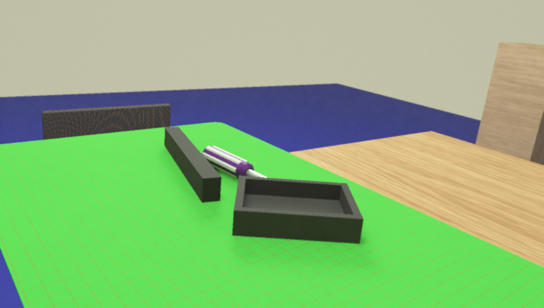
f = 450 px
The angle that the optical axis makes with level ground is 18°.
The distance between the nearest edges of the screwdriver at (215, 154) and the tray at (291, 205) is 0.5 in.
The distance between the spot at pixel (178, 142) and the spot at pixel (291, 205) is 6.4 in.
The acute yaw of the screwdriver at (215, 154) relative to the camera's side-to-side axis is 47°.
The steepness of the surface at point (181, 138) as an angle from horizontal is 0°.
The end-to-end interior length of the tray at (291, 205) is 3.5 in.
